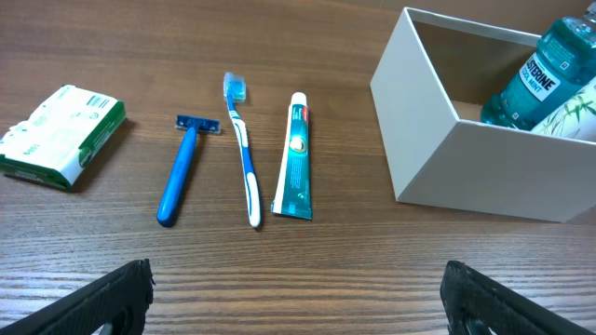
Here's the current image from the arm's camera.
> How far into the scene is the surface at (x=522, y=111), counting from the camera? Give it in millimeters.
approx. 325 mm
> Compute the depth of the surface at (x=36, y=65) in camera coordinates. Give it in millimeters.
approx. 312 mm
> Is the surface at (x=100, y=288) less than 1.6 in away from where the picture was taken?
nope
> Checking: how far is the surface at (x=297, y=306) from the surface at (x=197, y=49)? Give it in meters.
approx. 0.327 m
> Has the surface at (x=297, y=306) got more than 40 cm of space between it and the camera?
nope
